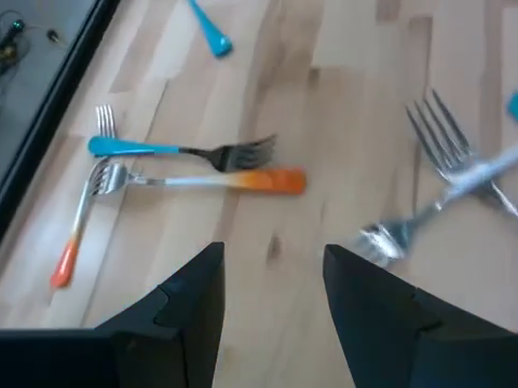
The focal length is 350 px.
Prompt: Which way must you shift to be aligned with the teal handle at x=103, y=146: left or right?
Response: Left.

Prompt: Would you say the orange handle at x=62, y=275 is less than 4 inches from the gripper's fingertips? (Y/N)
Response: N.

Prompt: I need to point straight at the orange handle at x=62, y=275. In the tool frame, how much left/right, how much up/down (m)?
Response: 0.164 meters to the left; 0.106 meters down.

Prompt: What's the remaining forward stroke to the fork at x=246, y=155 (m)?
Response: 0.170 meters.

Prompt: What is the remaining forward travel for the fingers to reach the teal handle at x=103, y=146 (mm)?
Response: 233 millimeters.

